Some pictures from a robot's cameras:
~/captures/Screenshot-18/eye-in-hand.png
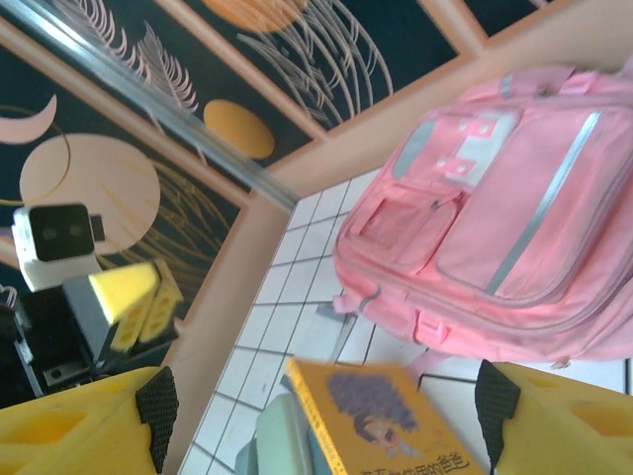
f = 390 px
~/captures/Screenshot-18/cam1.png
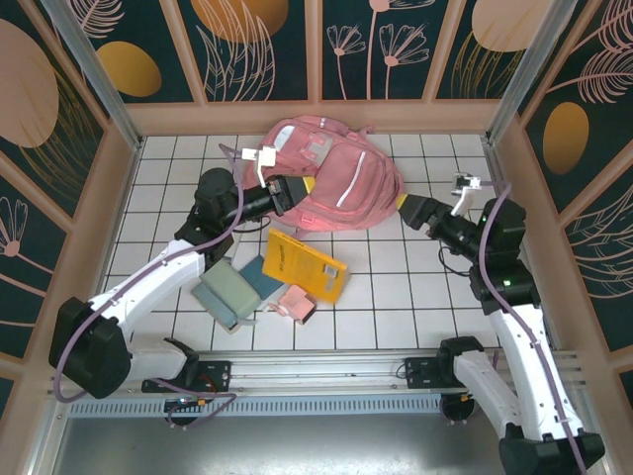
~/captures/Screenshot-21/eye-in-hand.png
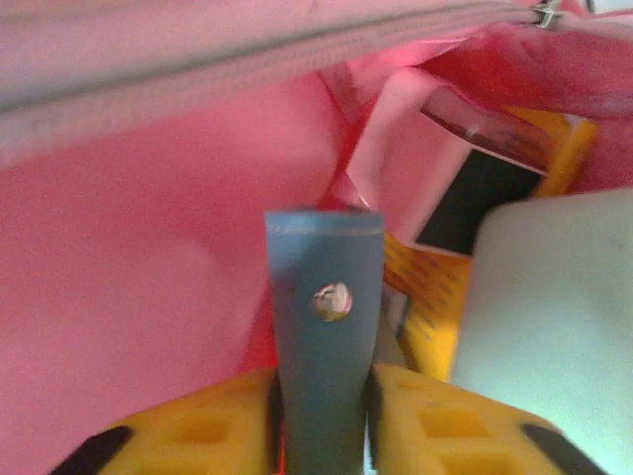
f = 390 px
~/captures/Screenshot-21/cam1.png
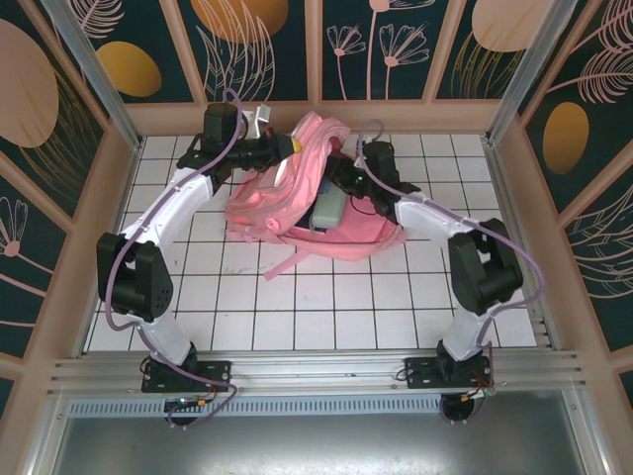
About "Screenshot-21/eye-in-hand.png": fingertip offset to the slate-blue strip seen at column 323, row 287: Left 0 cm, up 3 cm and back 1 cm.
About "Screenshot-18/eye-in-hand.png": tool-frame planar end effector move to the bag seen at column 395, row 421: Right 7 cm and down 25 cm.
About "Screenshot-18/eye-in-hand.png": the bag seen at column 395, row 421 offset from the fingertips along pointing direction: 19 cm.
